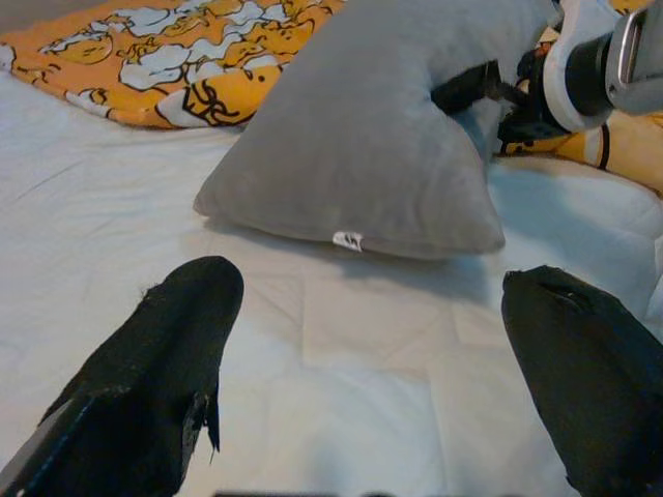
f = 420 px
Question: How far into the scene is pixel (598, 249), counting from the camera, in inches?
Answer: Roughly 15.0 inches.

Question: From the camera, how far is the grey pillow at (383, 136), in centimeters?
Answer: Roughly 31.3 centimeters.

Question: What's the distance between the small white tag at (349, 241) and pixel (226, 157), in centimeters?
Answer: Roughly 14.3 centimeters.

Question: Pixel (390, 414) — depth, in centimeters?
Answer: Roughly 28.1 centimeters.

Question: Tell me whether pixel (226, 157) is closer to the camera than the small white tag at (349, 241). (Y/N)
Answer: N.

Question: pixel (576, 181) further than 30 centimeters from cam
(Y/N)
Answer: Y.

